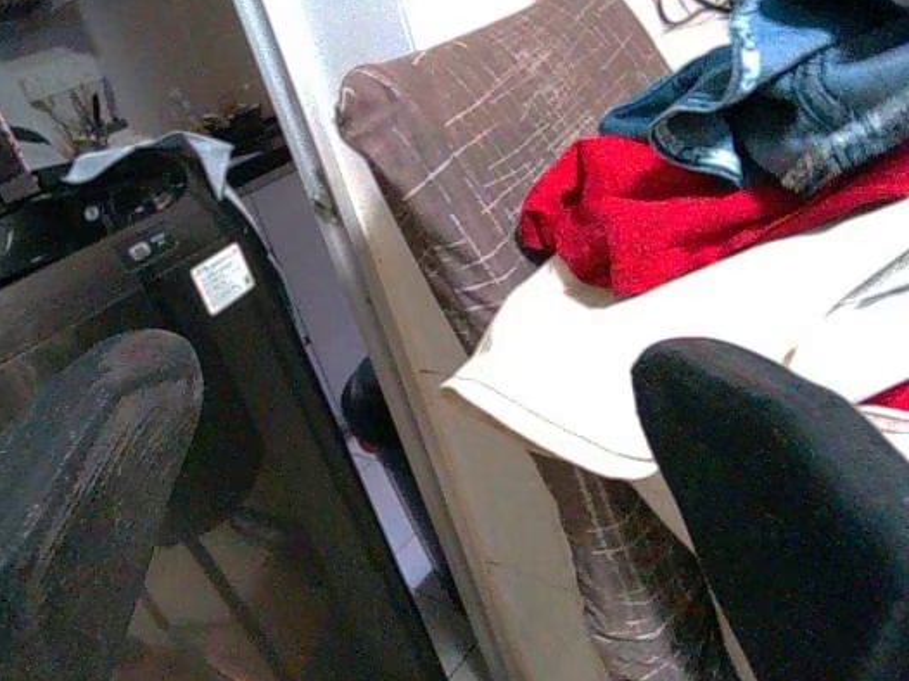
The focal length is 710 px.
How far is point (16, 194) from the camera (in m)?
0.814
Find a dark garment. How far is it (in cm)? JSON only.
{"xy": [799, 102], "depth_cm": 30.1}
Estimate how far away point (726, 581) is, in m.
0.083
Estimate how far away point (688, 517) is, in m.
0.092
